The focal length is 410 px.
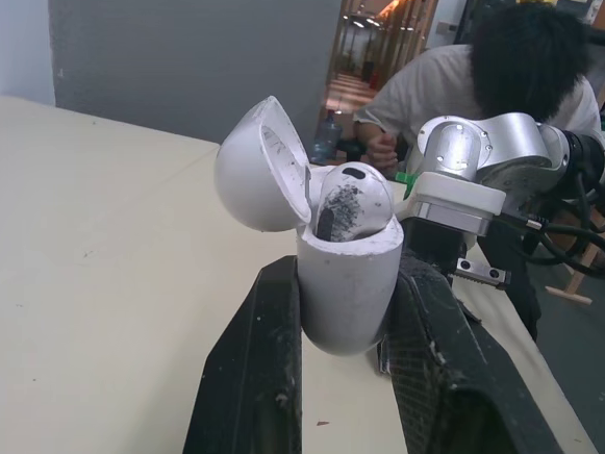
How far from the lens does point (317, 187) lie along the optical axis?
0.075m

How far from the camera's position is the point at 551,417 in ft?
0.858

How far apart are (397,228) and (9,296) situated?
27.8 centimetres

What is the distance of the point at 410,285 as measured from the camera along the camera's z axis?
0.074 metres

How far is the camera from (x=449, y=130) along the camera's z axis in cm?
29.6

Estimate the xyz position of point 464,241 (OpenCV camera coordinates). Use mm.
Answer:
(105, 9, 266)

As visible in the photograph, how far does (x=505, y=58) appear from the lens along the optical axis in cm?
85.8

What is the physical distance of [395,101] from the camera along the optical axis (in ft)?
3.190

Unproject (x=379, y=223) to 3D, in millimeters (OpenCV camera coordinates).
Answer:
(14, -1, 73)

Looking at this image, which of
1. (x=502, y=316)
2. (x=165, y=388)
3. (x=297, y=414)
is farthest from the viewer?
(x=502, y=316)

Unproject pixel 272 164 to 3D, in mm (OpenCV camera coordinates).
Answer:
(-5, -10, 68)

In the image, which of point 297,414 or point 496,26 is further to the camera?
point 496,26

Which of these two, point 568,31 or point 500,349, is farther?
point 568,31

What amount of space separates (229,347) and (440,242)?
0.727 feet

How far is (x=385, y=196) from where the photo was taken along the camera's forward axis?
73 mm

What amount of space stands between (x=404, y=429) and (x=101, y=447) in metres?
0.166

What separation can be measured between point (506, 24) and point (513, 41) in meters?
0.042

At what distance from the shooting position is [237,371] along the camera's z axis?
0.061m

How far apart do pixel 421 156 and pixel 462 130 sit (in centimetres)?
3.4

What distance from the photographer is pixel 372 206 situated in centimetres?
7.2

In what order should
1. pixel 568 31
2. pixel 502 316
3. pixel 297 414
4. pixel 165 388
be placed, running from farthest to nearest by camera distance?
pixel 568 31 → pixel 502 316 → pixel 165 388 → pixel 297 414
